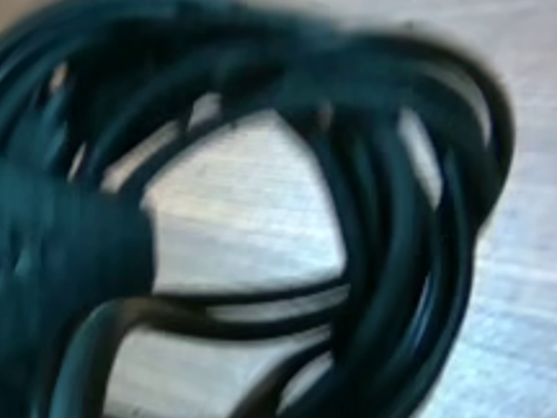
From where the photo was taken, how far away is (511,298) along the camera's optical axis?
0.898ft

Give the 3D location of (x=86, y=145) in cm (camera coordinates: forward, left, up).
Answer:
(13.2, 3.1, 1.0)

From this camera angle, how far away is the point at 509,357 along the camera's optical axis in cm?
26.5

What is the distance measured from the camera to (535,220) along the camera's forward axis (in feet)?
0.922

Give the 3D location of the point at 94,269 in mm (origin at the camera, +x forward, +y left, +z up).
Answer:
(128, 29, -9)

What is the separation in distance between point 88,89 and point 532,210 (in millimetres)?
184

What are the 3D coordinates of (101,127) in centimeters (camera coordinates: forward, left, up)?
(13.3, 2.8, 1.3)

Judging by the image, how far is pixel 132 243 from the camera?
0.428 feet

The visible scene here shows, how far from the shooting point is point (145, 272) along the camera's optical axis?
0.132 meters

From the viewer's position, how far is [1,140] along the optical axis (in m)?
0.128

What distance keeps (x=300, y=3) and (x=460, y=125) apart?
28.7cm

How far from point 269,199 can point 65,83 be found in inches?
8.69

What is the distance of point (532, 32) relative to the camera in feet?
1.025

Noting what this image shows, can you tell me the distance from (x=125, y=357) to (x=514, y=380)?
166mm

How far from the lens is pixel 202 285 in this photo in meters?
0.352

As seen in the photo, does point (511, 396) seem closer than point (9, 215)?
No

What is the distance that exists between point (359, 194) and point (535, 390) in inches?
6.34

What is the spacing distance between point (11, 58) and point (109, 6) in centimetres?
1.8

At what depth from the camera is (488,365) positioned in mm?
267

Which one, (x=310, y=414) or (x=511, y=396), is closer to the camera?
(x=310, y=414)
